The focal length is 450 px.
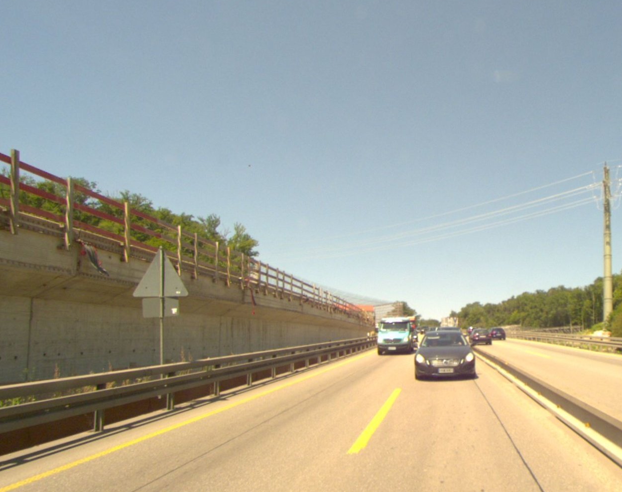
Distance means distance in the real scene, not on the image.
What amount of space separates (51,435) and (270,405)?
3904mm

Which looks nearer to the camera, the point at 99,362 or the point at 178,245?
the point at 99,362

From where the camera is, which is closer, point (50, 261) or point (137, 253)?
point (50, 261)

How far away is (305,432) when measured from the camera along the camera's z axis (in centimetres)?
736

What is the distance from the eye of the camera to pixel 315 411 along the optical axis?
30.6 ft

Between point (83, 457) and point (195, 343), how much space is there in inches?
530

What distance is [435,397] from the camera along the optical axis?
10.0 m

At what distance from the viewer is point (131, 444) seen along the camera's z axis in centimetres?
777

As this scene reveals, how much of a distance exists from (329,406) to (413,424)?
288cm

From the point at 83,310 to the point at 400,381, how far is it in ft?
30.3

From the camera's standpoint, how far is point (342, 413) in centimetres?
877

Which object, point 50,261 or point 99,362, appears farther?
point 99,362

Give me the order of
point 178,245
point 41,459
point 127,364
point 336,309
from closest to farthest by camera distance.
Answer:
point 41,459, point 127,364, point 178,245, point 336,309

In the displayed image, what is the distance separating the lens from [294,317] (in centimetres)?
3184

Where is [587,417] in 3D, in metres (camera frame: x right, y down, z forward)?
(3.50, 2.13, 4.87)

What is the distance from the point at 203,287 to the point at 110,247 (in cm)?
504

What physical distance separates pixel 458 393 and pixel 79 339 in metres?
10.7

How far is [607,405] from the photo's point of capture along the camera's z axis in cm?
763

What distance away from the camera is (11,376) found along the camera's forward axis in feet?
41.8

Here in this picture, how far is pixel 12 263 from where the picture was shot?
11830 millimetres

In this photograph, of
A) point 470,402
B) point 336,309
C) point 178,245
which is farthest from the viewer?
point 336,309

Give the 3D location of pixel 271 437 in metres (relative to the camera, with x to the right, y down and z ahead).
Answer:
(-0.60, 3.05, 7.30)

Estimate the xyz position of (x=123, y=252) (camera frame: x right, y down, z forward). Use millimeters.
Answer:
(-4903, 377, 14929)
